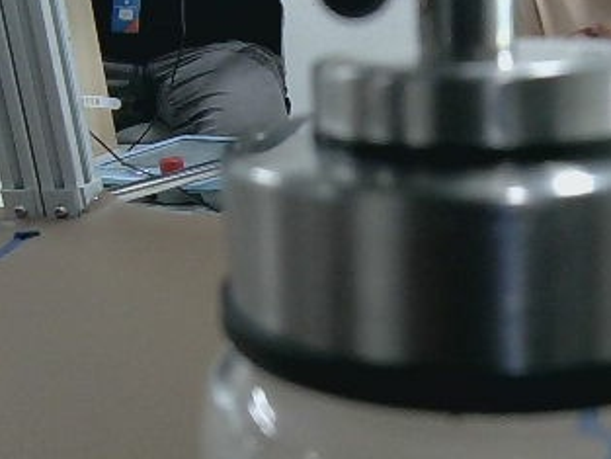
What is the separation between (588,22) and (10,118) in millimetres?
915

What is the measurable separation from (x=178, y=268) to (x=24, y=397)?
0.525 feet

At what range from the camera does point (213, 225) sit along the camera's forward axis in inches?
25.38

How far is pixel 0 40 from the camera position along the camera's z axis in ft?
2.127

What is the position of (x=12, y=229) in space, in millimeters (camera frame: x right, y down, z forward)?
(-208, 1, 676)

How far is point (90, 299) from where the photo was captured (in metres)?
0.531

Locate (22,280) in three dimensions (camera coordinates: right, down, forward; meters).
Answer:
(-0.171, 0.032, 0.573)

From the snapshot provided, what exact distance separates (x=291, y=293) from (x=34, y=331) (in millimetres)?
234

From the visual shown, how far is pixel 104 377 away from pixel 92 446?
0.064 m

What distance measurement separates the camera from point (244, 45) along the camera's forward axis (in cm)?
170.4

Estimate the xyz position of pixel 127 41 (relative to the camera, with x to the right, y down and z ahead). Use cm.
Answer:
(-32.1, -34.1, 171.4)

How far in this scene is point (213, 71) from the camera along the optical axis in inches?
63.53

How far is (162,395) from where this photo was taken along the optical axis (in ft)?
1.329

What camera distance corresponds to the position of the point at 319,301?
297 mm

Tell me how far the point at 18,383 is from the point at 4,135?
0.286m

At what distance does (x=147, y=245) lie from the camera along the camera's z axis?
616mm

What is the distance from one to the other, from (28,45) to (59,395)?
12.29 inches

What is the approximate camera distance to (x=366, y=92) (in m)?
0.335
